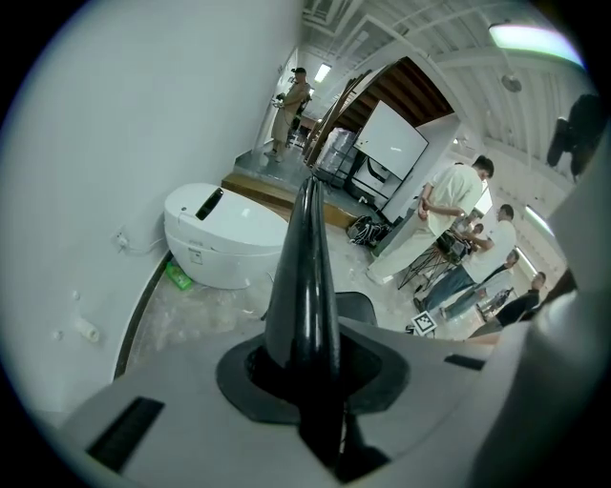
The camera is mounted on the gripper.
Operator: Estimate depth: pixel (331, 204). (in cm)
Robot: 200.5 cm.
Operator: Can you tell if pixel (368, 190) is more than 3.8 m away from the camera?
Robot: No.
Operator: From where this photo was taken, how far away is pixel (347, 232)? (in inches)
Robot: 88.0 in.
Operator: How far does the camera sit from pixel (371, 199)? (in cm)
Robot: 290.6 cm.
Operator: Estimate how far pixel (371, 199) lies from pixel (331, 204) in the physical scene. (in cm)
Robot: 145.1 cm.
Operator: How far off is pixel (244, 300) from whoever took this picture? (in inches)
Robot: 34.2 in.
